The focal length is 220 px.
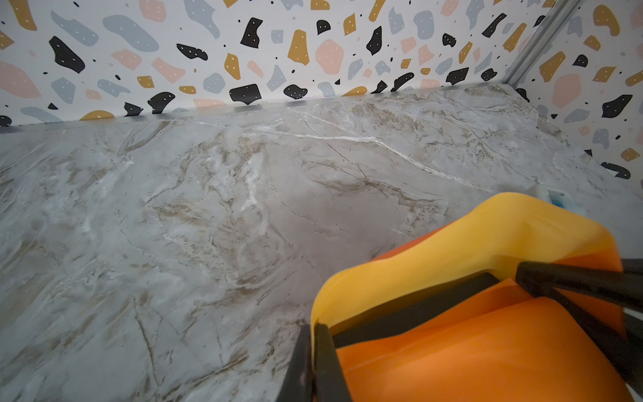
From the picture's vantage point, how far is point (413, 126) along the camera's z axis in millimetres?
438

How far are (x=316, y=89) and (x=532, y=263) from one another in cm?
46.0

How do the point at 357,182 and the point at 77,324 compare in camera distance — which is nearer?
the point at 77,324

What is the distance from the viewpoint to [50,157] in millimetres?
328

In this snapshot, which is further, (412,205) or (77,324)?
(412,205)

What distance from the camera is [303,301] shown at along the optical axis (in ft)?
0.84

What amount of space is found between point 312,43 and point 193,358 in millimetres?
475

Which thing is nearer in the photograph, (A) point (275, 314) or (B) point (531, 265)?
(B) point (531, 265)

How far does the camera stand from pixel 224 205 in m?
0.31

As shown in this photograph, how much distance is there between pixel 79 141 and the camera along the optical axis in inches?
13.68

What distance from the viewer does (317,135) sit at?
1.312 ft

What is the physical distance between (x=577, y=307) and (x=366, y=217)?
0.723 feet

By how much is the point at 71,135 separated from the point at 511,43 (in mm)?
886

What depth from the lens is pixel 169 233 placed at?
0.28 meters

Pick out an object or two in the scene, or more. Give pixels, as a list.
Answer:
- dark strip (417, 306)

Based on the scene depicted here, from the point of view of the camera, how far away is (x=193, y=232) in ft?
0.94

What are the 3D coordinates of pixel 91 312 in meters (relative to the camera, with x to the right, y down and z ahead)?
(-0.234, 0.100, 0.233)

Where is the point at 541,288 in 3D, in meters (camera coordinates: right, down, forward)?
(0.122, 0.040, 0.122)
